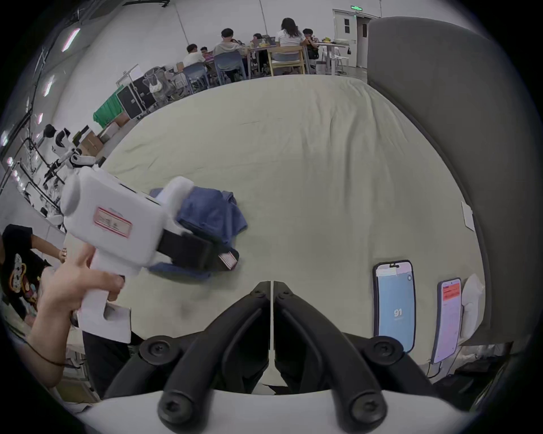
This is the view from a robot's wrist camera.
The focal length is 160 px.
The image puts the spot at pixel (x=222, y=155) at a depth of 40.8 centimeters.
The image puts the spot at pixel (x=169, y=134) at a depth of 58.5 centimeters.
The image puts the spot at pixel (x=284, y=244) at a depth of 26.2 centimeters.
The image puts the spot at pixel (x=161, y=102) at a depth of 250.6 centimeters.
The image puts the spot at pixel (x=335, y=124) at a depth of 41.9 centimeters.
The image puts the spot at pixel (x=194, y=287) at a depth of 24.3 centimeters.
The distance between the camera and the spot at pixel (x=255, y=176) comes out to 34.7 centimeters.
